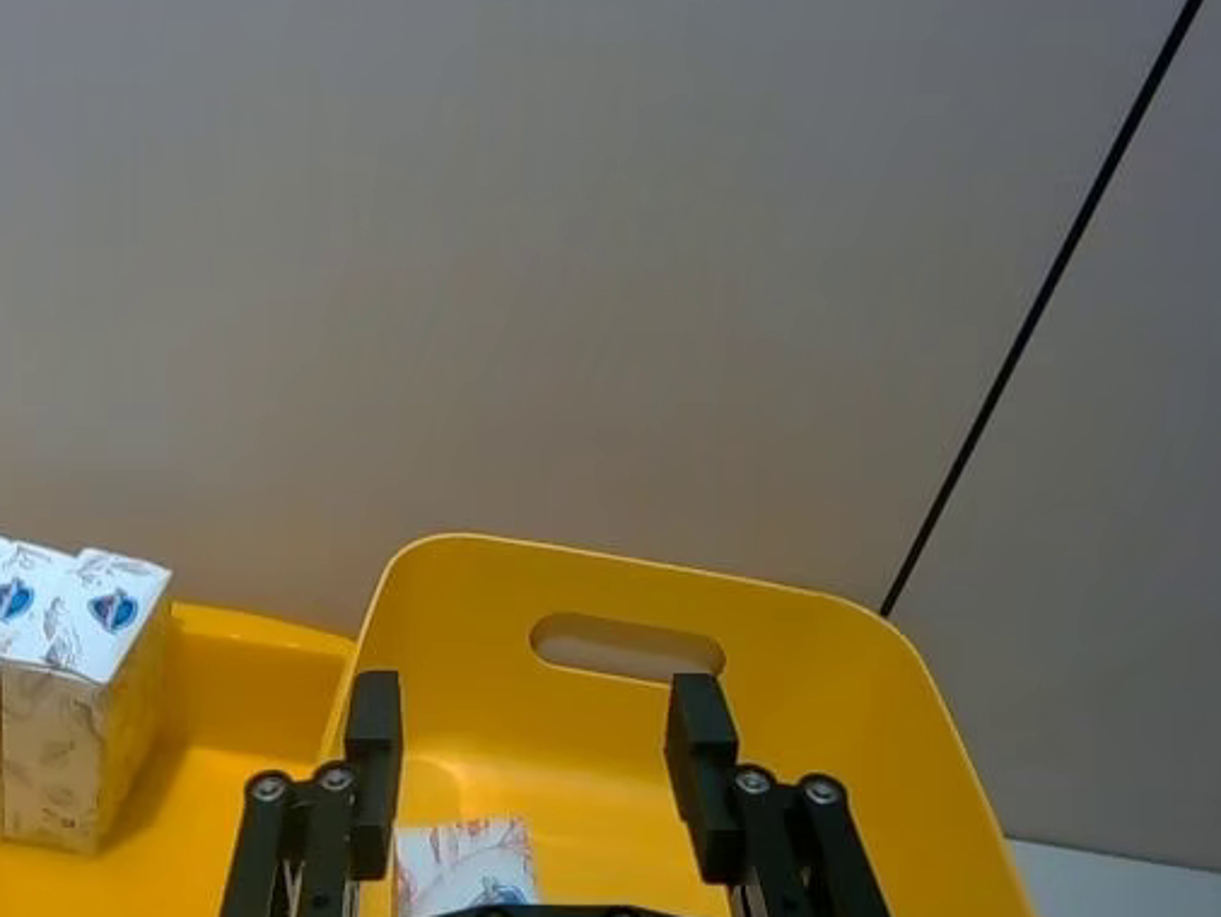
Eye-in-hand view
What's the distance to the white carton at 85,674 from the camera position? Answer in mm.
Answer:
I'd estimate 302 millimeters.
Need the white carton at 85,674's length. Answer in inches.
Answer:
I'd say 4 inches.
